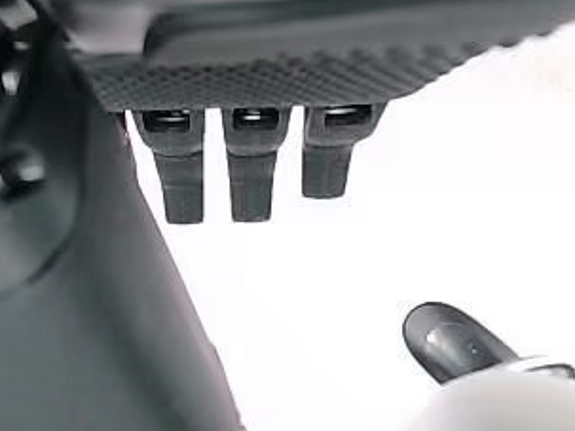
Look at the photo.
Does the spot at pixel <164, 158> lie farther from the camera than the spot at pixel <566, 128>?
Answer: No.
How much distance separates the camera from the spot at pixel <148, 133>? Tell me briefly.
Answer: 13.3 cm, roughly.
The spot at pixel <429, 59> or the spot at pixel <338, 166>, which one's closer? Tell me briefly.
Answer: The spot at pixel <429, 59>, I think.
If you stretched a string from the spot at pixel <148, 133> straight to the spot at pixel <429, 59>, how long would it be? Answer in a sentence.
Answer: They're about 7.1 cm apart.
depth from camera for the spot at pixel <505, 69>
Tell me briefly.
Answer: Roughly 60.7 cm from the viewpoint.
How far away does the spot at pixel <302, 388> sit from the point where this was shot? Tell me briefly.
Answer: Depth: 59.2 cm.
